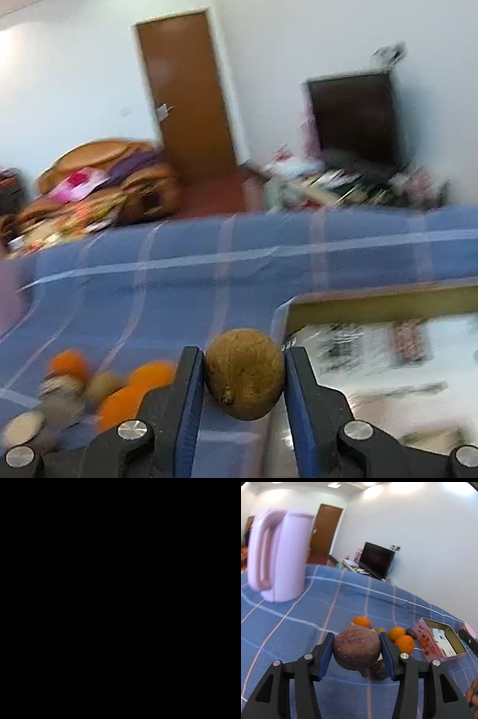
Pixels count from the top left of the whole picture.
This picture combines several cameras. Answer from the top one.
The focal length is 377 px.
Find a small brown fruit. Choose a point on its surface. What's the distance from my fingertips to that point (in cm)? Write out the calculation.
Where the fingertips would meet: at (243, 364), depth ≈ 12.9 cm
Small brown fruit: at (245, 381), depth ≈ 10.6 cm
Ahead = object depth − fingertip depth = 10.6 − 12.9 = -2.3 cm
Right of the fingertips ≈ 0.1 cm
Down from the fingertips ≈ -0.1 cm
Distance = √(ahead² + right² + down²) = √((-2.3)² + 0.1² + (-0.1)²) = 2.3 cm
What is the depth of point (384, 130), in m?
1.430
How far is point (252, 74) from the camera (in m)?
3.271
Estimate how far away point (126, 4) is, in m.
3.510
